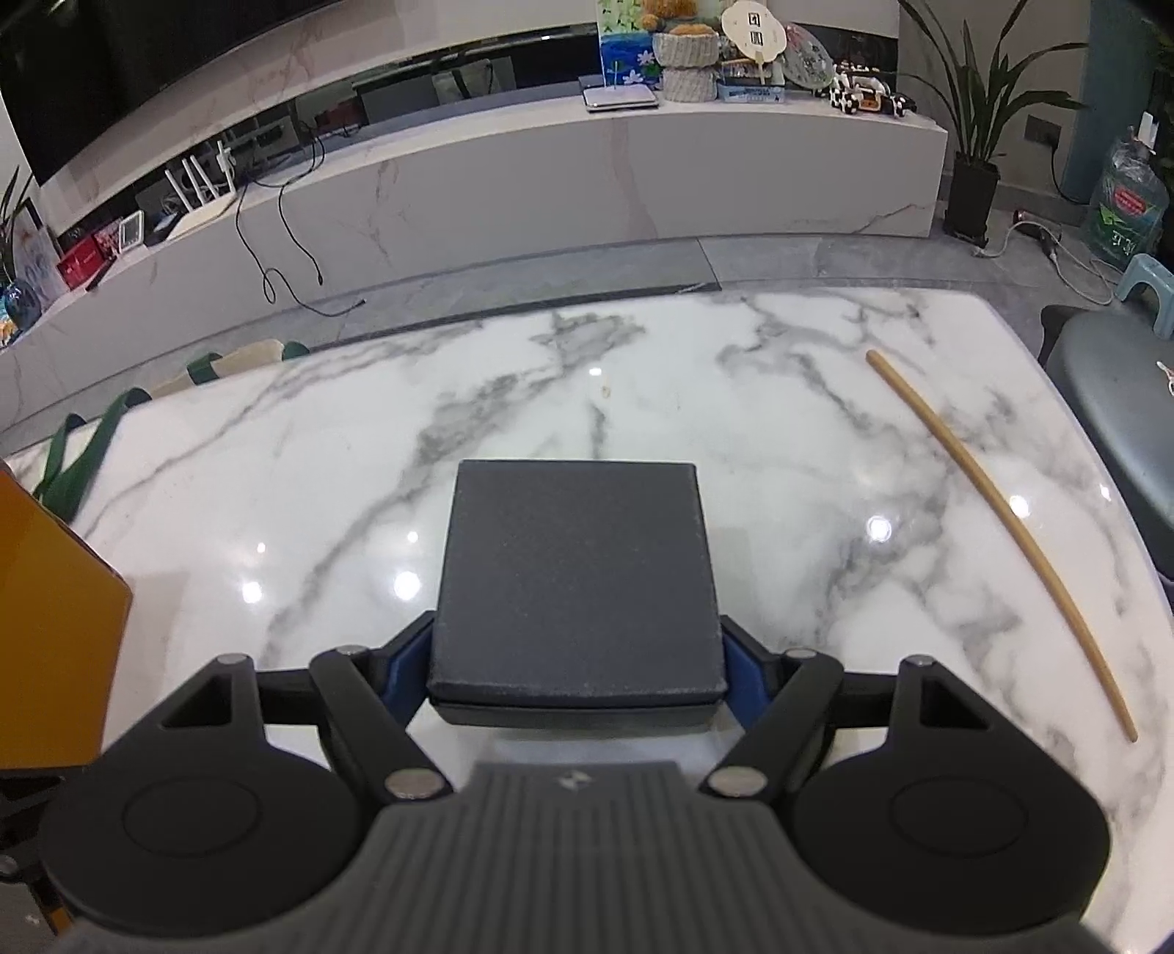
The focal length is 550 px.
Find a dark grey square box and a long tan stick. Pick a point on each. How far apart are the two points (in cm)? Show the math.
Dark grey square box: at (577, 588), depth ≈ 12.4 cm
Long tan stick: at (1006, 529), depth ≈ 18.2 cm
Offset in the image plane ≈ 18.4 cm
Depth offset = 18.2 − 12.4 = 5.8 cm
Distance = √(offset in the image plane² + depth offset²) = √(18.4² + 5.8²) = 19.3 cm
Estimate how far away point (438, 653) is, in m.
0.113
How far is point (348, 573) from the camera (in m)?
0.214
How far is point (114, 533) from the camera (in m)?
0.252
